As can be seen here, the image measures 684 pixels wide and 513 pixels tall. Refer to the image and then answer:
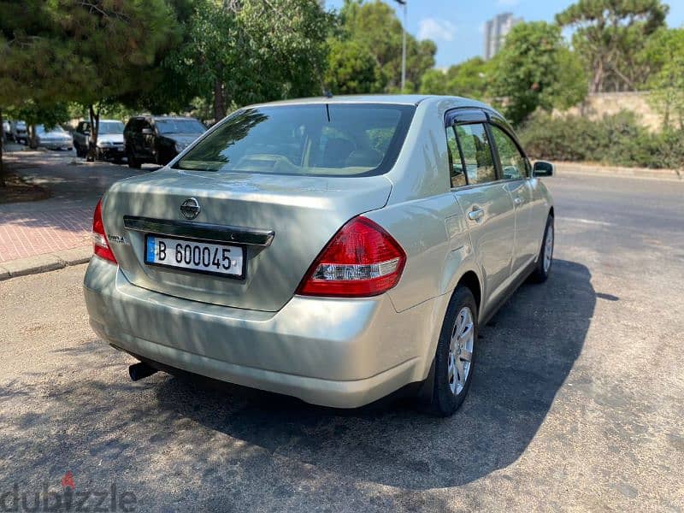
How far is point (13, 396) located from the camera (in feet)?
11.0

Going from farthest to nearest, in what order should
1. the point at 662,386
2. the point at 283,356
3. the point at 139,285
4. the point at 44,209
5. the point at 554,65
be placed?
the point at 554,65
the point at 44,209
the point at 662,386
the point at 139,285
the point at 283,356

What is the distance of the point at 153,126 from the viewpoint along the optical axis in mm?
17375

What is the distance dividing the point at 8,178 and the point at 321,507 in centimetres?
1440

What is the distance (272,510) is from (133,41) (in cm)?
808

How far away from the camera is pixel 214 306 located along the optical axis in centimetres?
265

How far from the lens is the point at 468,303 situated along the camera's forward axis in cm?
325

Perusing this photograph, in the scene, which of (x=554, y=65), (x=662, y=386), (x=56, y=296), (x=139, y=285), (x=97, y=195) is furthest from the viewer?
(x=554, y=65)

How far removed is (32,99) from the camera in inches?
362

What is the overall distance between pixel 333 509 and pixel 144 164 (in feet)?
65.0

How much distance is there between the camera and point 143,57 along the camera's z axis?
9141 mm

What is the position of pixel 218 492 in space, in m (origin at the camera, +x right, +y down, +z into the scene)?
(-0.53, 1.01, 2.54)

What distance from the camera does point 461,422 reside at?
3.16 meters

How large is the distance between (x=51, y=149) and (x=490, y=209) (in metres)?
32.9

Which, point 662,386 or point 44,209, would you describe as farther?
point 44,209

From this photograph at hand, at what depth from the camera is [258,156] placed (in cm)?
335

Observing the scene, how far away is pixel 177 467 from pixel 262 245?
3.66 feet

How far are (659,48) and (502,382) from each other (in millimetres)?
51088

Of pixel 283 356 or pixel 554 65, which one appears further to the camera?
pixel 554 65

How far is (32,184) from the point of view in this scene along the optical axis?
1297 cm

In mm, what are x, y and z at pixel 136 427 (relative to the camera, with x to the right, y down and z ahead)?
(-1060, 879, 3049)

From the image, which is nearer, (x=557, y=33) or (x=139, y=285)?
(x=139, y=285)

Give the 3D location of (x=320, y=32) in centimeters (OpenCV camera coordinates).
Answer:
(-48, -493, 1304)
